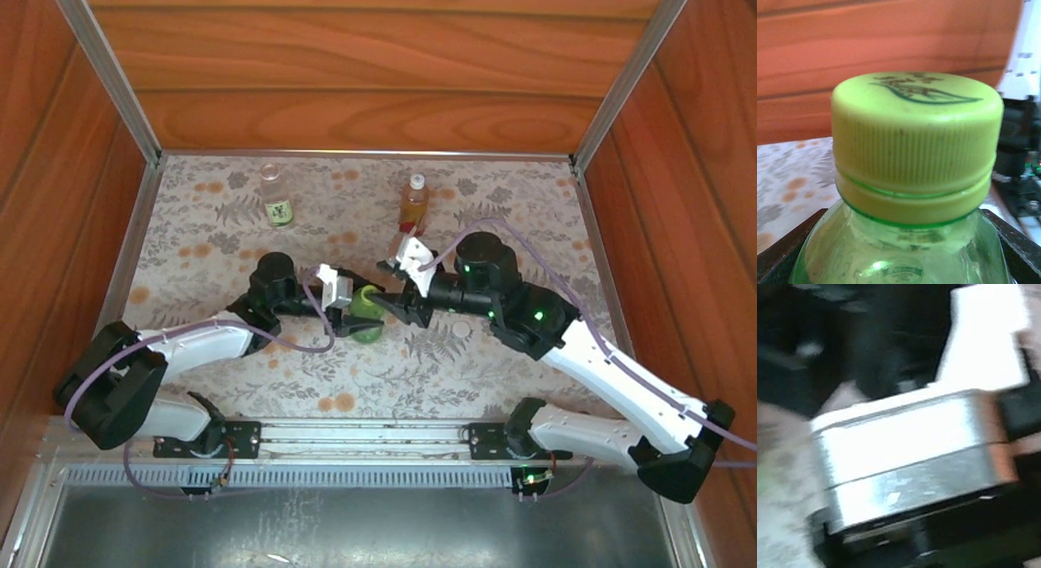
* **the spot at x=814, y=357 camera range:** 23.7 centimeters.
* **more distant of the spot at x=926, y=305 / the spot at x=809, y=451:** The spot at x=809, y=451.
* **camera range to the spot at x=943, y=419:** 12.1 centimeters.
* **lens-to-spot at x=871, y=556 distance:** 18.6 centimeters.
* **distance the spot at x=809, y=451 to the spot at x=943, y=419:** 42.7 centimeters.
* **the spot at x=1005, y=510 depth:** 17.3 centimeters.
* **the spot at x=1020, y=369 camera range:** 13.1 centimeters.
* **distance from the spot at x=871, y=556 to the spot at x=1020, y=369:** 8.8 centimeters.
